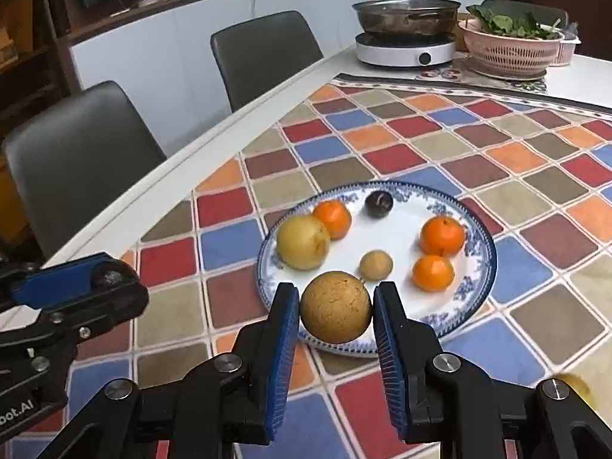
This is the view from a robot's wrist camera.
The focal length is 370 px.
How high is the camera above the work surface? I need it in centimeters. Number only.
25.0
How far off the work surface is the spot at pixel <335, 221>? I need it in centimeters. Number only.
2.7
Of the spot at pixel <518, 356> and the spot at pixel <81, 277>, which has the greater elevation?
spot at pixel <81, 277>
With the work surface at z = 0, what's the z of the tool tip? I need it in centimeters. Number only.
14.7
